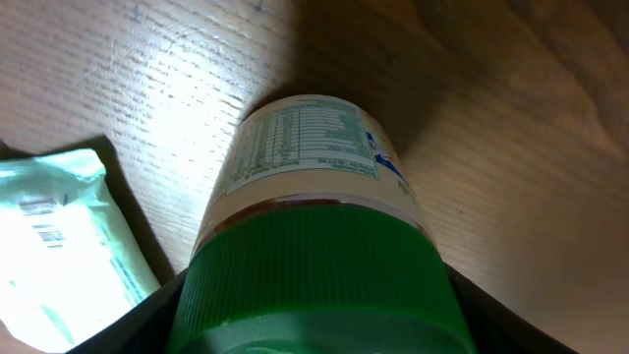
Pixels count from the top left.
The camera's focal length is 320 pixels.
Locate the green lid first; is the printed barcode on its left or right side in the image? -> left
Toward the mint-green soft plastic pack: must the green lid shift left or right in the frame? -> left
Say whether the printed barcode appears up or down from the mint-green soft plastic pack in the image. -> up
